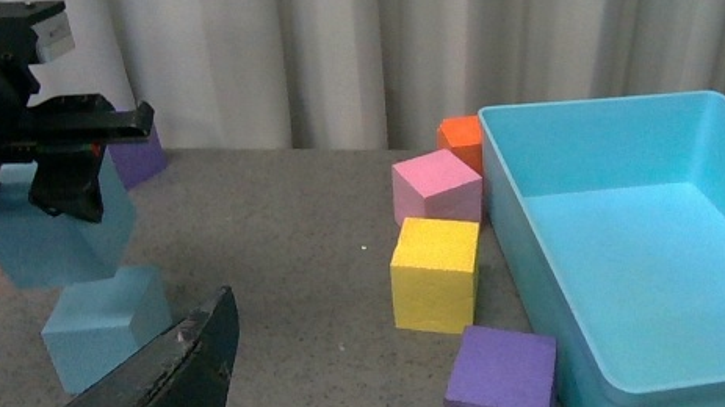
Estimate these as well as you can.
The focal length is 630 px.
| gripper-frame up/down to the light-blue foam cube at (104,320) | down 21.3 cm |
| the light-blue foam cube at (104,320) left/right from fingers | left 21.6 cm |
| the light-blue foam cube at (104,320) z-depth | 39.3 cm |
